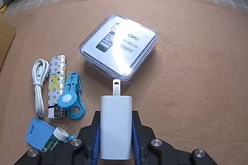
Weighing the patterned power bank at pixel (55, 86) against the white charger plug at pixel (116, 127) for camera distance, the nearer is the white charger plug.
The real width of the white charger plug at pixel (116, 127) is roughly 2 centimeters.
